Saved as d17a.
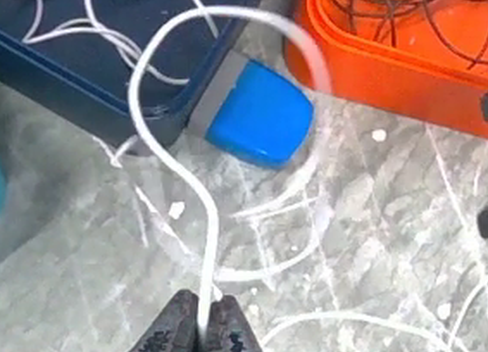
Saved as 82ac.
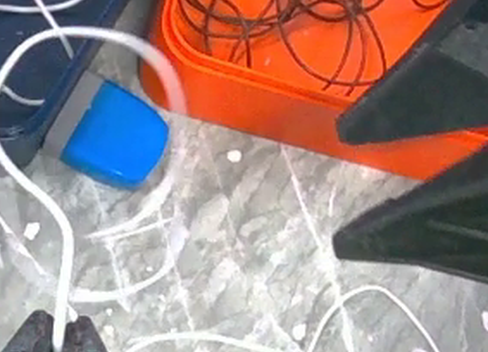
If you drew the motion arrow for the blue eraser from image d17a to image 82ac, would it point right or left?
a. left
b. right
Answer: a. left
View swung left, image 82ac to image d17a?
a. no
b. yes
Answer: b. yes
